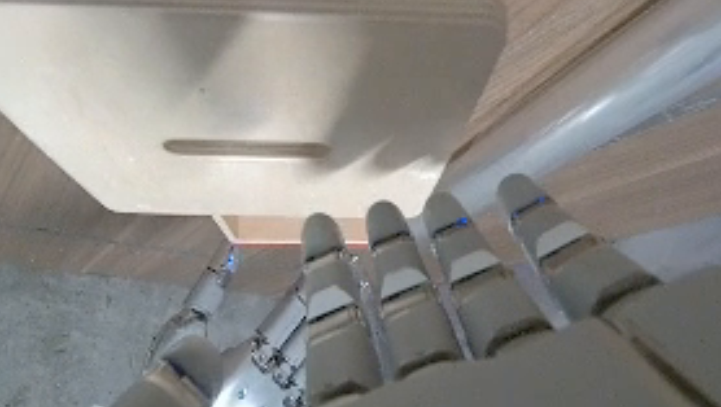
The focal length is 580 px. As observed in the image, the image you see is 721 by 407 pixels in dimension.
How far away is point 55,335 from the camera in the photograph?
34.10 inches

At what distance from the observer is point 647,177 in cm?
54.3

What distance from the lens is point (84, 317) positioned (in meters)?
0.896

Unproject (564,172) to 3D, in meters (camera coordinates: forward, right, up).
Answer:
(0.531, 0.186, 0.025)

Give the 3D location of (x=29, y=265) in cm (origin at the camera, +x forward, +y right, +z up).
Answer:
(83.9, -48.5, -8.6)

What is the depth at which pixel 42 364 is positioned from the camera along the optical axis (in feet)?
2.781

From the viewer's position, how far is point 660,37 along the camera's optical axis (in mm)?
295

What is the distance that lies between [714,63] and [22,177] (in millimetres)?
549

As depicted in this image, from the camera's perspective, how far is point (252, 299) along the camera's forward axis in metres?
1.058

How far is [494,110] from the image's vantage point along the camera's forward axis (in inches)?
16.59

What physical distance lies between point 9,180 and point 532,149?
1.546 feet

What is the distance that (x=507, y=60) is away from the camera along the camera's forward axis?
0.362 meters

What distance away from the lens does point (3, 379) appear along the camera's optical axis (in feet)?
2.671

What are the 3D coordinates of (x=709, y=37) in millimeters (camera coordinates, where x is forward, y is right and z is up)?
(276, 164, 71)
